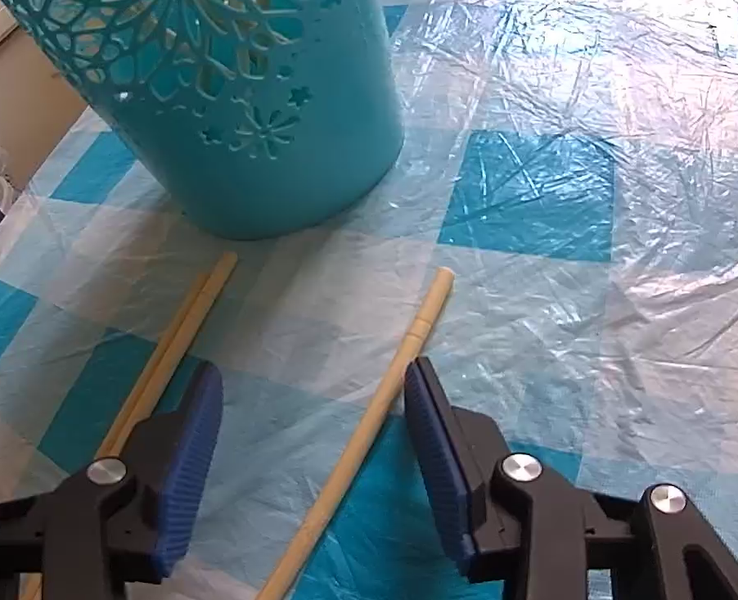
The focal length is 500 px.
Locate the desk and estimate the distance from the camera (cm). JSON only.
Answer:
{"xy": [684, 196], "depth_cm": 13.8}

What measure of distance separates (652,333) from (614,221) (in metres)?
0.040

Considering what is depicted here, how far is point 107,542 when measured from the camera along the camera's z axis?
0.066m

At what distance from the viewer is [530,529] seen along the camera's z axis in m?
0.069

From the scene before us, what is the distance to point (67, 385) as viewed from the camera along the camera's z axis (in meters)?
0.160

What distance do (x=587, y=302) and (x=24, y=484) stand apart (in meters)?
0.192

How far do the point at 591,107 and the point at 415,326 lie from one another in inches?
4.44

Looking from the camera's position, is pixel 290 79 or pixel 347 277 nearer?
pixel 290 79

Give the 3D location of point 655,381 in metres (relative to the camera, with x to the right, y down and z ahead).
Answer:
(0.074, 0.022, 0.113)

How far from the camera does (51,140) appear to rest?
1.022 metres

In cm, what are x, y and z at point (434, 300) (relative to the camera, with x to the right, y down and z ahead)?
(1.9, 0.0, 14.3)

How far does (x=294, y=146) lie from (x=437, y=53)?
0.113m

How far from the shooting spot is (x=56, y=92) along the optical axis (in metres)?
0.992

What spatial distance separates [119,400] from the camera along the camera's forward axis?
0.498ft

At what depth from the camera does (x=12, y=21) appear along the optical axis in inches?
31.10

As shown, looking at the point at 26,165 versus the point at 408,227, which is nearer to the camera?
the point at 408,227

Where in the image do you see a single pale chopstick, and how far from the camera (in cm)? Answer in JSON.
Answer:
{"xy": [365, 425], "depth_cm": 12.8}

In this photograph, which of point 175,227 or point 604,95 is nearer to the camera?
point 604,95

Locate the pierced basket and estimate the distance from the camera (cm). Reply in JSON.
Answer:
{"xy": [201, 32], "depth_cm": 10.6}

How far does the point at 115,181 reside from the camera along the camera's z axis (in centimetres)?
22.8
